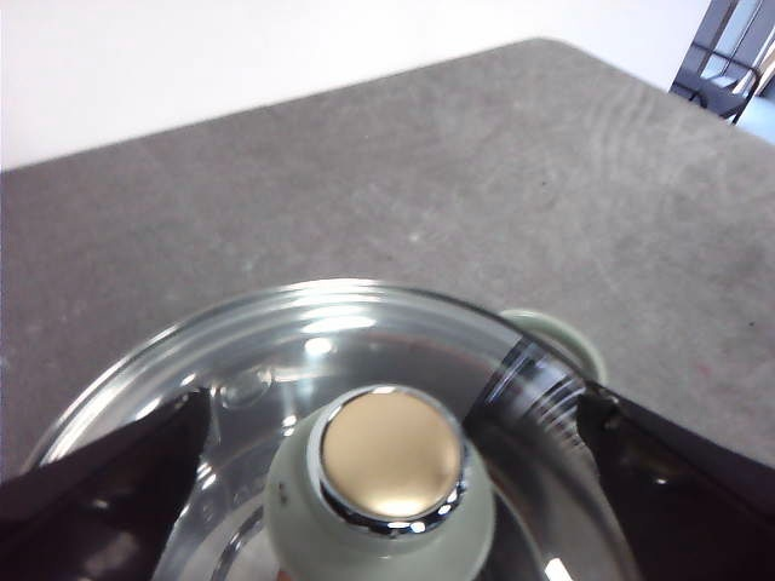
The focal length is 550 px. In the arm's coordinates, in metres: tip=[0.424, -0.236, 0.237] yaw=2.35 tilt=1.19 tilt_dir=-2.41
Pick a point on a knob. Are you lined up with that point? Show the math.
Knob: pixel (390, 465)
Spot straight below the gripper: (387, 460)
Error right in the image ≈ 0.000 m
Error up in the image ≈ -0.001 m
Image right, in the arm's axes = (cos(yaw), sin(yaw)) = (cos(2.35), sin(2.35)) = (-0.703, 0.711)
Image up, in the arm's axes = (-sin(yaw), cos(yaw)) = (-0.711, -0.703)
Move = error right × image right + error up × image up = 0.000 × (-0.703, 0.711) + (-0.001) × (-0.711, -0.703) = (0.001, 0.001) m
Target = tip + move = (0.424, -0.236) + (0.001, 0.001) = (0.425, -0.235) m
Length of the move = √(0.001² + 0.001²) = 0.001 m
Lined up (within 0.02 m)? 0.001 < 0.02, so yes
